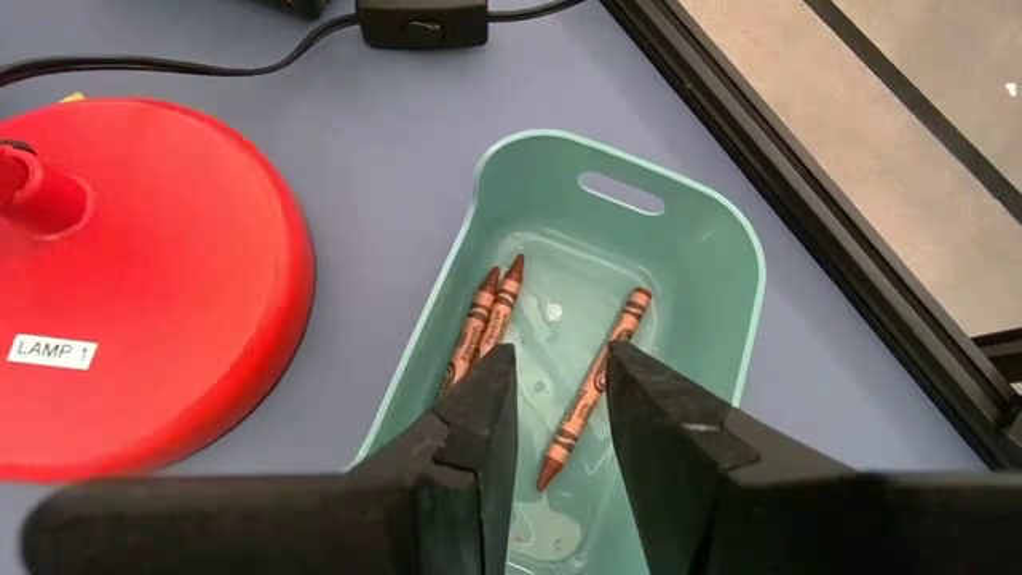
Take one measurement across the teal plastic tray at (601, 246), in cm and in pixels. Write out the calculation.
Actual span ≈ 13.8 cm
Edges: (512, 513), (657, 167)
Span in pixels = √((657 − 512)² + (513 − 167)²) = 375 px
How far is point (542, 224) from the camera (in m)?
0.224
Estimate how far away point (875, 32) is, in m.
1.382
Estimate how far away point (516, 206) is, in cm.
21.2
